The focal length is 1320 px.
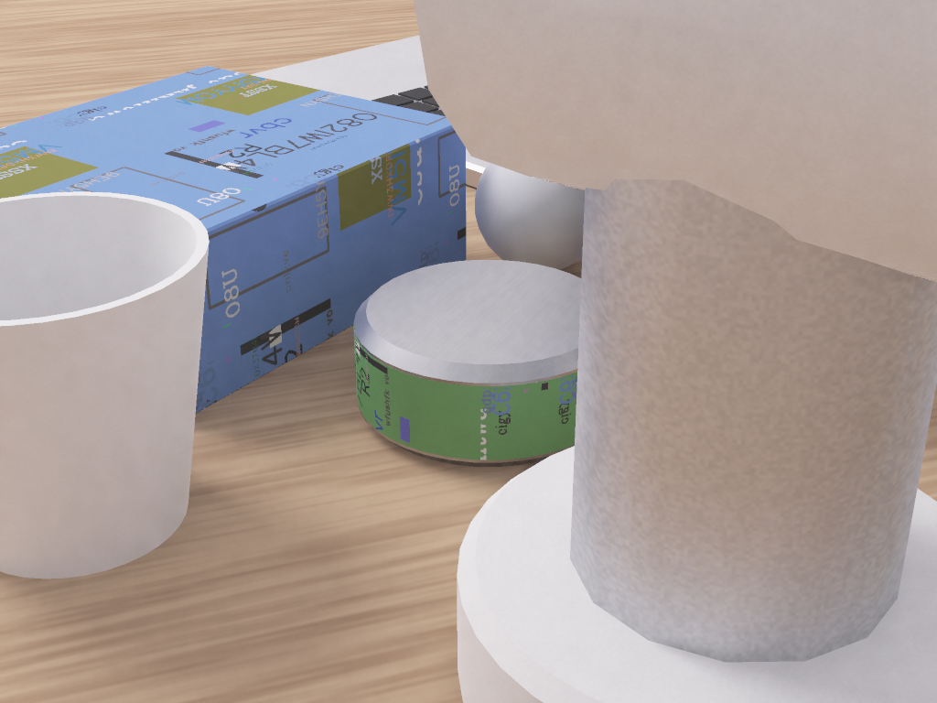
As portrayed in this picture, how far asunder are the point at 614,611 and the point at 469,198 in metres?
0.348

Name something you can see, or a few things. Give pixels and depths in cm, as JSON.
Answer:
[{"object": "box", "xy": [263, 199], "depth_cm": 43.3}]

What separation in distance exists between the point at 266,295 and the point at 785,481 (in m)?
0.234

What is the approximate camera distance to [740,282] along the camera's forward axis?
9.11 inches

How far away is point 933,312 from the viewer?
9.68 inches

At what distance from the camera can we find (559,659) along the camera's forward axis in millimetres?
269

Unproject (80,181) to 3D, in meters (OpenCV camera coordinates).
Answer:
(-0.131, -0.058, 0.448)

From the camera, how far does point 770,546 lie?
0.837 feet

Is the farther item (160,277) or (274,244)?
(274,244)

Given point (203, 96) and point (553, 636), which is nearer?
point (553, 636)

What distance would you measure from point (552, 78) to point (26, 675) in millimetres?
195

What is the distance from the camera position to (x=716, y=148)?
214mm

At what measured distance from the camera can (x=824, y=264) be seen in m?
0.228

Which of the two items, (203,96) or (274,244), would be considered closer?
(274,244)

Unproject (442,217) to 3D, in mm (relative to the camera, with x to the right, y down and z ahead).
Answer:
(-10, -52, 514)

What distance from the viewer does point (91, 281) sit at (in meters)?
0.385

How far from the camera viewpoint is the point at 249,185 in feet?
1.460

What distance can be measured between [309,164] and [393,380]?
0.108 metres
